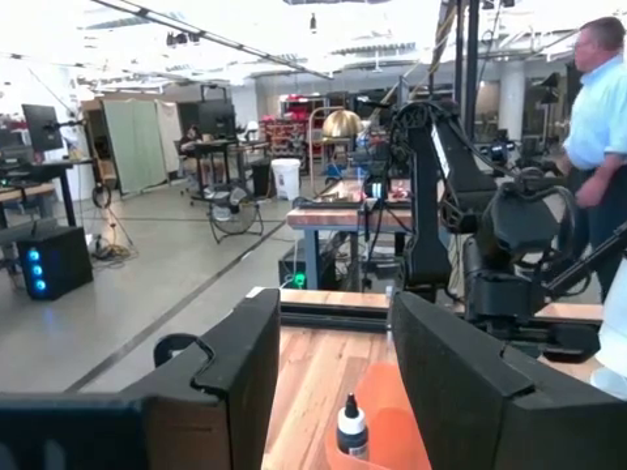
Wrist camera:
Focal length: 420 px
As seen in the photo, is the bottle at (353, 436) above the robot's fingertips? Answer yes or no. no
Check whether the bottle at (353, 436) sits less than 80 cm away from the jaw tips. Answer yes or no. yes
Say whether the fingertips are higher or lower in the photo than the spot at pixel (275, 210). lower
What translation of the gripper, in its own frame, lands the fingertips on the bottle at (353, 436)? 3.5 cm right / 26.4 cm down / 22.2 cm forward
